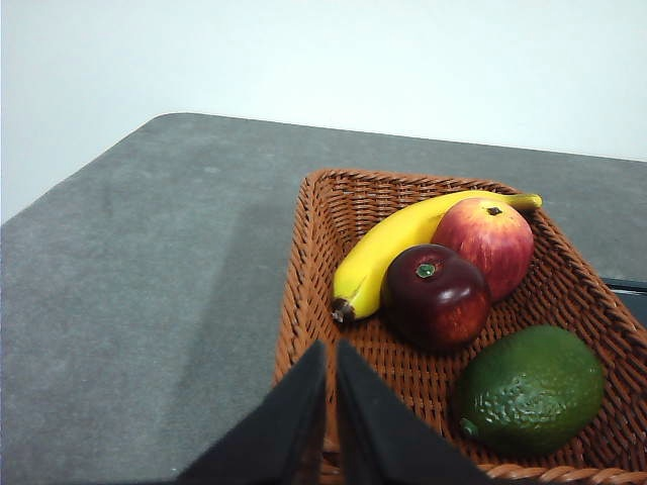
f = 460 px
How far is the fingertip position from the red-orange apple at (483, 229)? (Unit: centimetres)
approx. 21.9 centimetres

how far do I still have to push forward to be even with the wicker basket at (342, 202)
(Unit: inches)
approx. 11.2 inches

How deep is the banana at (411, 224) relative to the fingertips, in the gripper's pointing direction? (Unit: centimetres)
approx. 22.6 centimetres

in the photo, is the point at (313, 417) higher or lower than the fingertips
lower

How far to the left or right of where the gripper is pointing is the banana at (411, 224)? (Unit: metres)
0.061 metres right

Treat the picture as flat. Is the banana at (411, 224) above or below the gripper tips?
above

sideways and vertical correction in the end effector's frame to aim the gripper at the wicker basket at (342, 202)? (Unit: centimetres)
0.9 centimetres right and 3.7 centimetres down

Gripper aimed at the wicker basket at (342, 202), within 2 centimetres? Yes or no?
no

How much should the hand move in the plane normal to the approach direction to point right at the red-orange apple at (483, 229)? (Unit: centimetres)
10.3 centimetres right and 3.0 centimetres down

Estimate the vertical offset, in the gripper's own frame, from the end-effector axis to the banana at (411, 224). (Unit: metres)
0.038 metres down

